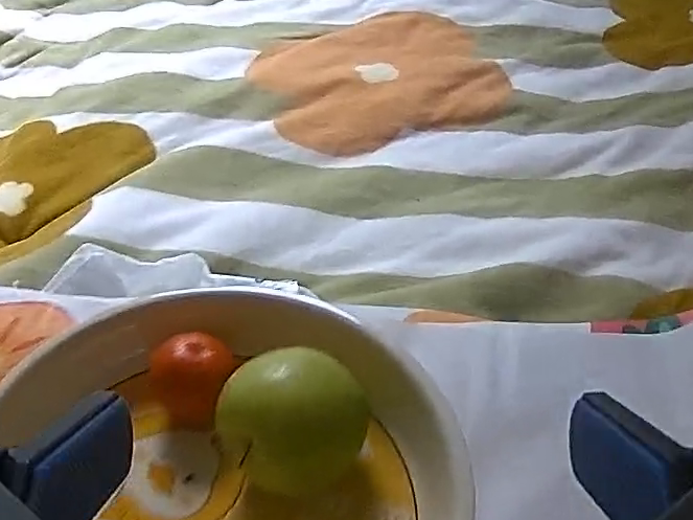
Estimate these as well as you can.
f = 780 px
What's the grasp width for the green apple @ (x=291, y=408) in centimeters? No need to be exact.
5 cm
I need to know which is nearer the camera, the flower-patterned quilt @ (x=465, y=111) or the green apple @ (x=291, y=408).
the green apple
